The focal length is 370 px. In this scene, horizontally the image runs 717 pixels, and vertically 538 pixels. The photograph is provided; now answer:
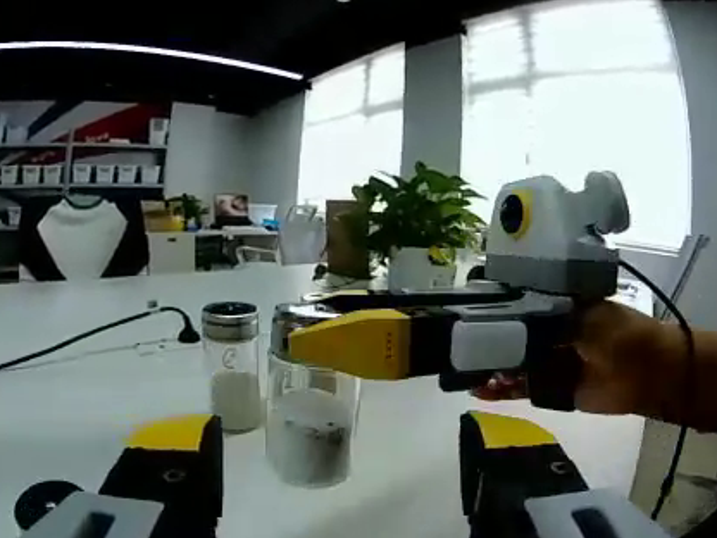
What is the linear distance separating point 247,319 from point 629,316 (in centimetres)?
29.8

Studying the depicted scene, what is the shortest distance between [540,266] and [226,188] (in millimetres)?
5507

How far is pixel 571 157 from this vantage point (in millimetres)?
2041

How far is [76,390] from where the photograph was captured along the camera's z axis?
0.321 m

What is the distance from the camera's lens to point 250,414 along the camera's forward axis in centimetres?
32.5

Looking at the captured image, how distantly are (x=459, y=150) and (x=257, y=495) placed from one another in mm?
2812

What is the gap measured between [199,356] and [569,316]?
0.488m

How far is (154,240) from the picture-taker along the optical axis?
2518mm

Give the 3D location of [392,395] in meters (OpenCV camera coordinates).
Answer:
(0.042, 0.157, 0.429)

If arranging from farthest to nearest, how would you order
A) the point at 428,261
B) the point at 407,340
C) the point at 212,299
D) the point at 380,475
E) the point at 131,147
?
the point at 131,147
the point at 428,261
the point at 212,299
the point at 380,475
the point at 407,340

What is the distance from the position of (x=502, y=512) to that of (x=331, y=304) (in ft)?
0.487

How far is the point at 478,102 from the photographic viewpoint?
8.307 ft

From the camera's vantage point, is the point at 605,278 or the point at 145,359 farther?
the point at 145,359

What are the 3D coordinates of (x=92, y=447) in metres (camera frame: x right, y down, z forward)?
(-0.244, 0.168, 0.238)

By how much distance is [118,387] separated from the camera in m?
0.354

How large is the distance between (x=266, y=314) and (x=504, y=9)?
9.507 feet

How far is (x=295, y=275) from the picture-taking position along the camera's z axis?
1.220 m

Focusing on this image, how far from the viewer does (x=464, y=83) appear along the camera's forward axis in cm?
256.1

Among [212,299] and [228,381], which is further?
[212,299]

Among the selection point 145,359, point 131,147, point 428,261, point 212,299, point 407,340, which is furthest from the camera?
point 131,147

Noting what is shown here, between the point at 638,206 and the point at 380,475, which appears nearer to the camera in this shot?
the point at 380,475

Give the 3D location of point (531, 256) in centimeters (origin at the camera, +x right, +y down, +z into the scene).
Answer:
(9.3, -0.6, 17.8)

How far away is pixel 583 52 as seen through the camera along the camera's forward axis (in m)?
1.812
